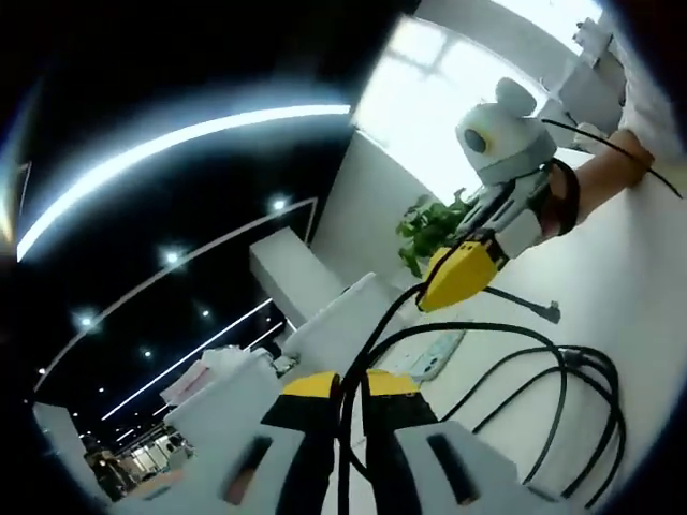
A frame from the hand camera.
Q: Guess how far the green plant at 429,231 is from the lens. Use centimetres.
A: 79.8 cm
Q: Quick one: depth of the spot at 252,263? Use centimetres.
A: 331.6 cm
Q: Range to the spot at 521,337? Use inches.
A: 8.0 in
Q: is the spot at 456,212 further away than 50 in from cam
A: No
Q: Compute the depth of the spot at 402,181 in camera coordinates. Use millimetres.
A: 2703 mm
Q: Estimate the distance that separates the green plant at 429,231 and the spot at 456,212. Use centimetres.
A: 12.7 cm
